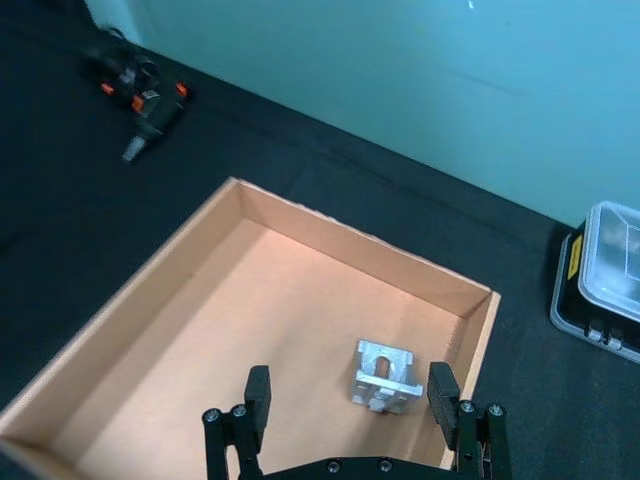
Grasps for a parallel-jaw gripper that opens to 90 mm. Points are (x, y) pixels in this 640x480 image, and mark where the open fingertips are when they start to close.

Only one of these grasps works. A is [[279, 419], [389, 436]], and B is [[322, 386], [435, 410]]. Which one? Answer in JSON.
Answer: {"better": "B", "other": "slips"}

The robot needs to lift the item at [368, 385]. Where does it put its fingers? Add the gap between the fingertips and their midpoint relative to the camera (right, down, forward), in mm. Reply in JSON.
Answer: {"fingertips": [[337, 397], [419, 404]], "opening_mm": 48, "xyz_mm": [34, 93, 226]}

